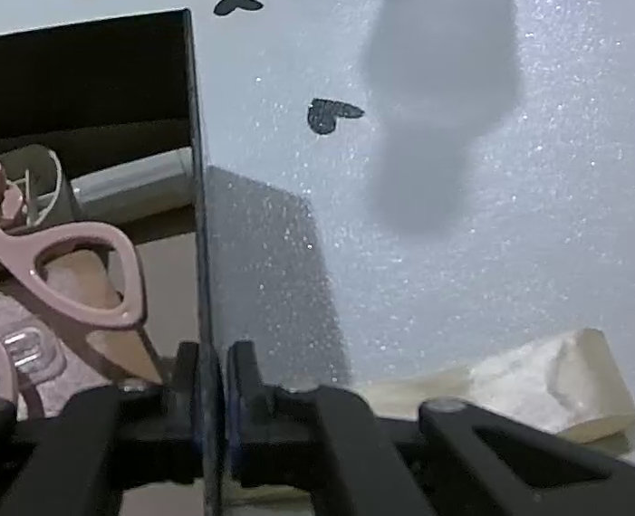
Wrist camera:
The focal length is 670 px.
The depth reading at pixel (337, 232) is 235 mm.
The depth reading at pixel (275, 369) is 198 mm.
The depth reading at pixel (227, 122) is 277 mm.
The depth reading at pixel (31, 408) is 164 mm.
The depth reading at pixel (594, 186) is 251 mm.
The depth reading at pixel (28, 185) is 221 mm.
